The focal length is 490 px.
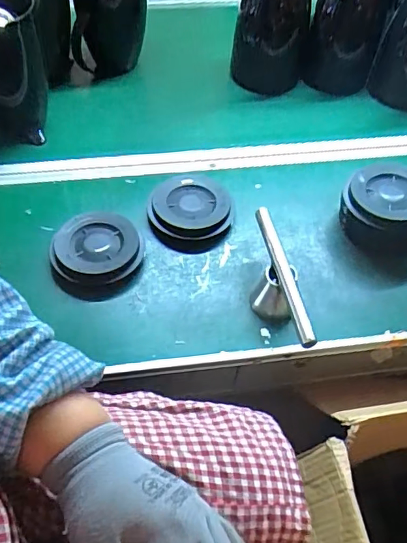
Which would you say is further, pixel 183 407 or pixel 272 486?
pixel 183 407

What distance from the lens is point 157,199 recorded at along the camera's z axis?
69.7 cm

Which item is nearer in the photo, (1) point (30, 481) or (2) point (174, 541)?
(2) point (174, 541)

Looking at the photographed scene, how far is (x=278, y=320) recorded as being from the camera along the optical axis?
0.61m

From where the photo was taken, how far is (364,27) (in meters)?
0.93

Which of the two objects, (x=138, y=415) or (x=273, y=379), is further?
(x=273, y=379)

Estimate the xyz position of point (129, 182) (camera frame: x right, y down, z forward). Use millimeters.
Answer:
(-113, -133, 744)

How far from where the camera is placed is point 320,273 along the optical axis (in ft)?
2.17

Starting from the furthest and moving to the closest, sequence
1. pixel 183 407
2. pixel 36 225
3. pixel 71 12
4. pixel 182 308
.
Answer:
pixel 71 12 → pixel 36 225 → pixel 182 308 → pixel 183 407

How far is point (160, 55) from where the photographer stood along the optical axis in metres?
0.99

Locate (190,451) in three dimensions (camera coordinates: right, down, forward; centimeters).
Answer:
(-1.1, 15.1, 39.9)

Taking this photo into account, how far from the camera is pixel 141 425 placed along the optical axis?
1.378 ft

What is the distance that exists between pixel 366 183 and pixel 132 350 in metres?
0.40

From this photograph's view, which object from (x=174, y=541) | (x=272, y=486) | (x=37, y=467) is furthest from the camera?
(x=272, y=486)

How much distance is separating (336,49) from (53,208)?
0.62 m

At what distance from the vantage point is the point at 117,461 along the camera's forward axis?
0.969 feet

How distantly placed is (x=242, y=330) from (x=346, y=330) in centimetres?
12.9

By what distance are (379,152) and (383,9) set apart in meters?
0.29

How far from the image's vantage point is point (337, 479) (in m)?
0.53

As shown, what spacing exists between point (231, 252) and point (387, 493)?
1.416 ft

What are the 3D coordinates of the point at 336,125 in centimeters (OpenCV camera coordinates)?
(23.2, -25.2, 88.1)

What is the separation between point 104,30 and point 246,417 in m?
0.76

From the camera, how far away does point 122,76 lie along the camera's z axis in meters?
0.95
